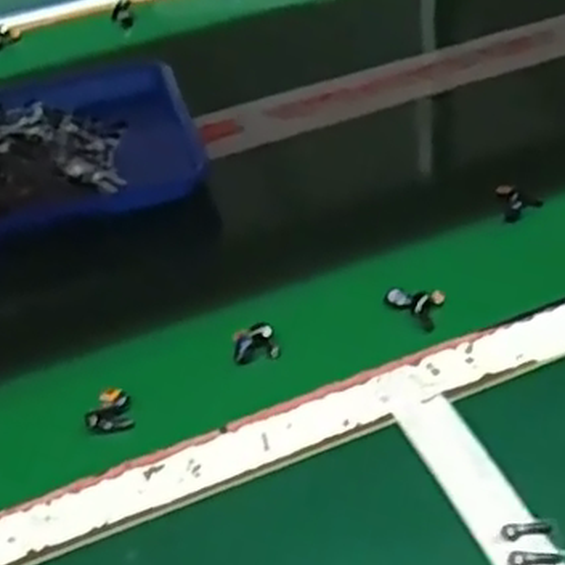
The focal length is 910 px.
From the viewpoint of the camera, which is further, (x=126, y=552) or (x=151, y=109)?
(x=151, y=109)

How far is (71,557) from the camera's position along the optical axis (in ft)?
1.73

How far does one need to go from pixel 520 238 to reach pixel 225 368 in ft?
0.85

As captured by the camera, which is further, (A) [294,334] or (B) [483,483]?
(A) [294,334]

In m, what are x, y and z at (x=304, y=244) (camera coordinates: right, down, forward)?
(0.042, -0.071, 1.719)

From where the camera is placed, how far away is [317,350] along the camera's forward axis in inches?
24.94

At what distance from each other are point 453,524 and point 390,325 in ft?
0.57

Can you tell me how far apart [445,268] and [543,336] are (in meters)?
0.10

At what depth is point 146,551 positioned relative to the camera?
20.55 inches

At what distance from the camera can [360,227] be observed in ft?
5.71

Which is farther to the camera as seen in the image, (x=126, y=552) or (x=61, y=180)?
(x=61, y=180)

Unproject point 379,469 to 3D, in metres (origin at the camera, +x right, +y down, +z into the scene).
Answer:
(0.059, 0.114, 0.547)

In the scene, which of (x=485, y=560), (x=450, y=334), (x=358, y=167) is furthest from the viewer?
(x=358, y=167)

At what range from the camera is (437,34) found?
1312 mm

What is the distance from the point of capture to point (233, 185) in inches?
64.10

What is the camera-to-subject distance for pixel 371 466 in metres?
0.55

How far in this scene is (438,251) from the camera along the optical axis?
693mm

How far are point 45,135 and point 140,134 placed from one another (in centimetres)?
9.2

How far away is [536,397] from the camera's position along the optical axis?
578 millimetres

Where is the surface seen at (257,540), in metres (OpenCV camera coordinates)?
(-0.014, 0.146, 0.514)

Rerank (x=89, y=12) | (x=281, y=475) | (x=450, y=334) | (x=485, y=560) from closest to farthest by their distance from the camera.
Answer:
(x=485, y=560), (x=281, y=475), (x=450, y=334), (x=89, y=12)

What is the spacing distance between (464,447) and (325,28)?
3.089 ft

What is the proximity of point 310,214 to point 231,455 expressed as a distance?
116.2cm
